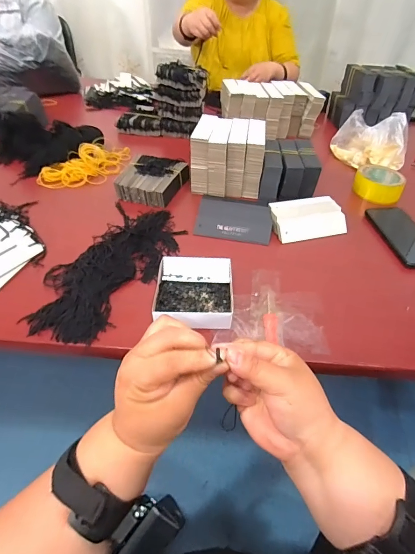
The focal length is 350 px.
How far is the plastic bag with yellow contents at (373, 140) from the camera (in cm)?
80.7
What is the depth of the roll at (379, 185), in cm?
73.0
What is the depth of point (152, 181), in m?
0.651
